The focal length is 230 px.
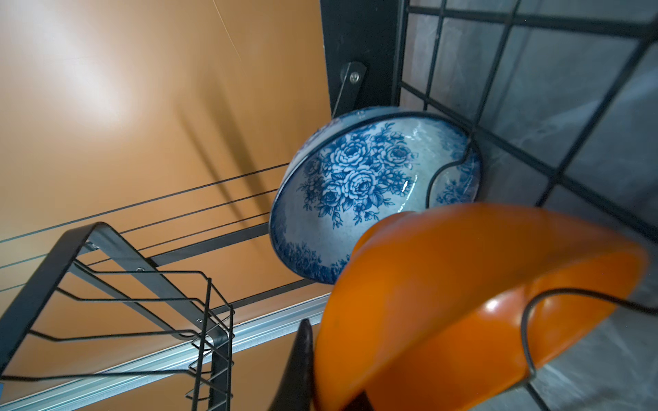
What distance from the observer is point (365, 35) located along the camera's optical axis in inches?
5.12

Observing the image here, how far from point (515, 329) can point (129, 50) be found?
311 millimetres

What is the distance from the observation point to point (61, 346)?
42.1 centimetres

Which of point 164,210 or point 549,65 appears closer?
point 549,65

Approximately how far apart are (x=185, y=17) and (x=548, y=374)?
32.3 centimetres

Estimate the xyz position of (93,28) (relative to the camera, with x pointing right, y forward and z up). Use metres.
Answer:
(-0.173, 0.174, 0.121)

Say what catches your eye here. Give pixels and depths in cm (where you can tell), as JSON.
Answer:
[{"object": "blue-white floral bowl", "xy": [355, 185], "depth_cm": 17.0}, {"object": "plain orange bowl", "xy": [463, 303]}]

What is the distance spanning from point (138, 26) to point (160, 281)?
0.628 feet

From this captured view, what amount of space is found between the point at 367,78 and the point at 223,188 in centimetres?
22.6

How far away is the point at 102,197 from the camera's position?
263mm

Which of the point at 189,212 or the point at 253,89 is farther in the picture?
the point at 189,212

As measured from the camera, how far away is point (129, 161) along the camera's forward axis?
24.5cm

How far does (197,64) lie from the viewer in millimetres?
205

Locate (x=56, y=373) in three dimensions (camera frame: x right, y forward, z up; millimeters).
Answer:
(-550, 478, -340)

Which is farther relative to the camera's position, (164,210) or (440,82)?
(164,210)

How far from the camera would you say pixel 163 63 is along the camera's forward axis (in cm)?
19.8

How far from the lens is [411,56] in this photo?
0.430 feet

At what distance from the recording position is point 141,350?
509 mm
